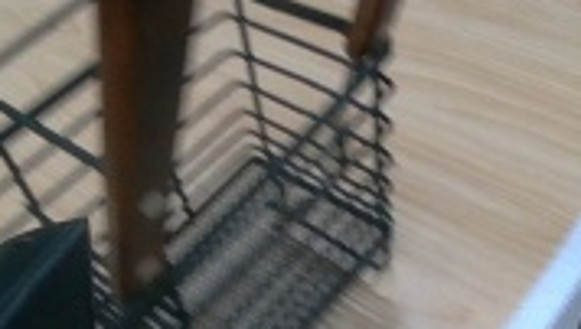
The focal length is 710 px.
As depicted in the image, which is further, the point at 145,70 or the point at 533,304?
the point at 533,304

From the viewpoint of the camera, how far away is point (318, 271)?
32.6 centimetres

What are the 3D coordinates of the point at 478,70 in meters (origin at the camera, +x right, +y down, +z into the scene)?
(0.106, -0.053, 0.412)

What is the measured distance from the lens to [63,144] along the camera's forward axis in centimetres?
17.7

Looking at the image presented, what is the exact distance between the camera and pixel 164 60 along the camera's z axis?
117 millimetres

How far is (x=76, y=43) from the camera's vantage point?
1.565 feet

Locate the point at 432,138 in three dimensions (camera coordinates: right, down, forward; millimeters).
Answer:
(74, -13, 378)

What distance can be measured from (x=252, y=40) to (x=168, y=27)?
1.150ft

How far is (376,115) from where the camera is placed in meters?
0.25

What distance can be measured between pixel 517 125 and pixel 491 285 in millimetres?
103

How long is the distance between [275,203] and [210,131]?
7.0 centimetres

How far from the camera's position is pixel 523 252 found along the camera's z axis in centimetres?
32.1

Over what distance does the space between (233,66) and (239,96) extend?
0.096 feet

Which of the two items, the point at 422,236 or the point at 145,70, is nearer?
the point at 145,70

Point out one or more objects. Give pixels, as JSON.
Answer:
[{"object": "rack", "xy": [262, 219]}]

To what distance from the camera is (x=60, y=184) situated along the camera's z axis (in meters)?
0.39

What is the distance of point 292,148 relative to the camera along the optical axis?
0.20 metres

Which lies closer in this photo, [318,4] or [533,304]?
[533,304]
